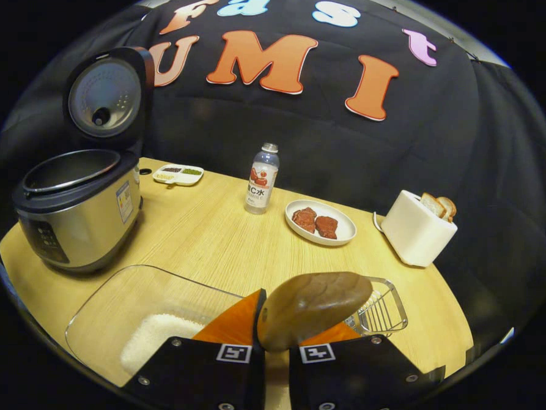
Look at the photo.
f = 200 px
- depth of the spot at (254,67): 0.528 m
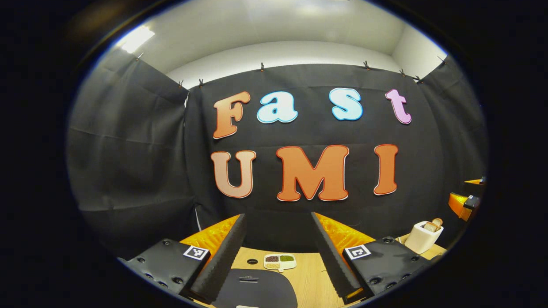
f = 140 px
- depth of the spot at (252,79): 0.868 m
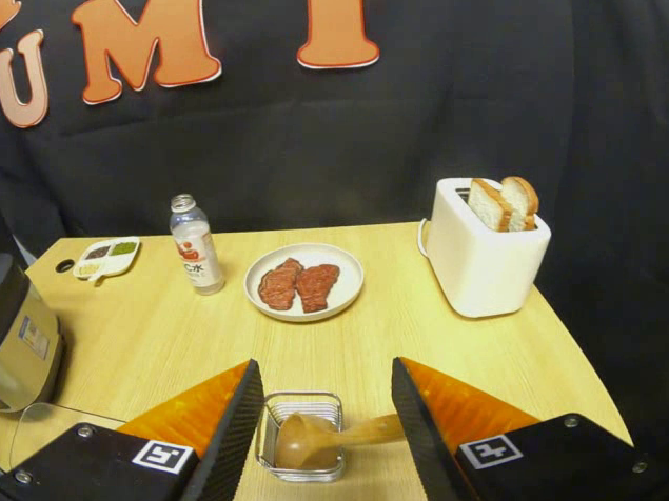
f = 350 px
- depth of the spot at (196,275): 0.541 m
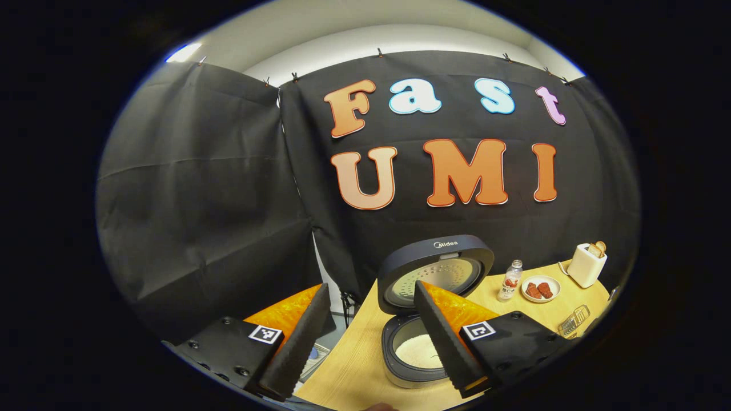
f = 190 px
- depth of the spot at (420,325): 0.341 m
